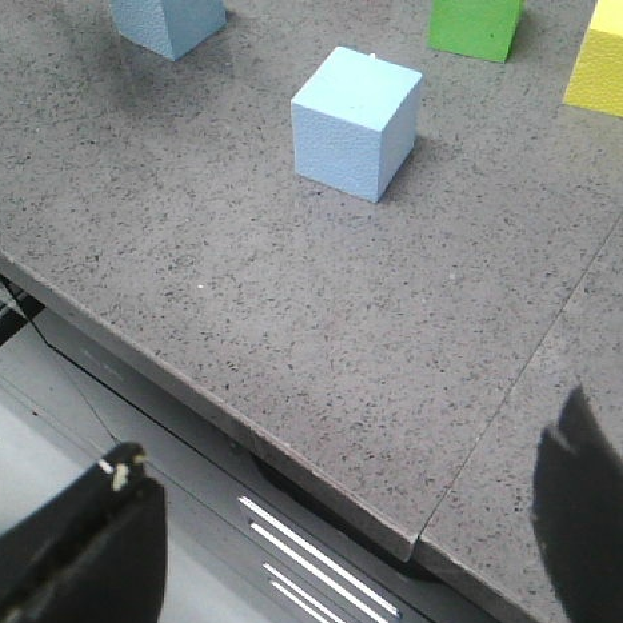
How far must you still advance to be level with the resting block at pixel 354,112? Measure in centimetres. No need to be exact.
29 cm
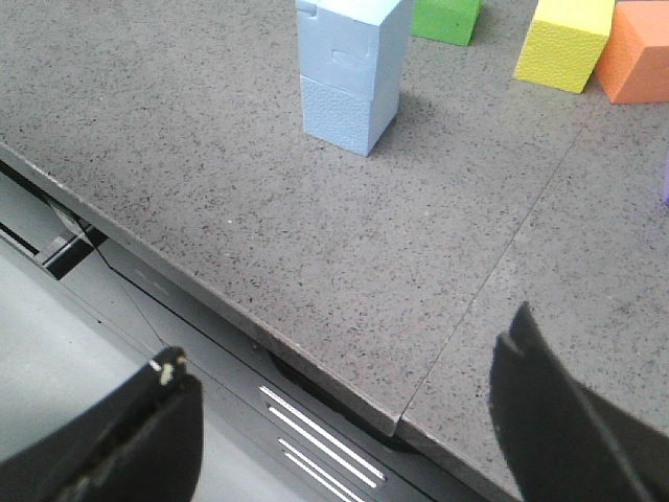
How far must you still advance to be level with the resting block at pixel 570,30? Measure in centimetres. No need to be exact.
36 cm
